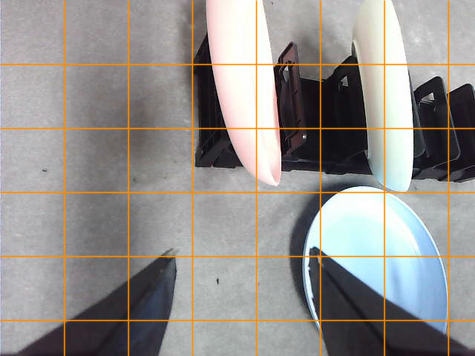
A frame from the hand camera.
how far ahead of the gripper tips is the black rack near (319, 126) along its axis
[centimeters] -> 30.6
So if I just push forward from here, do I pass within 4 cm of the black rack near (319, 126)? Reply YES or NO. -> NO
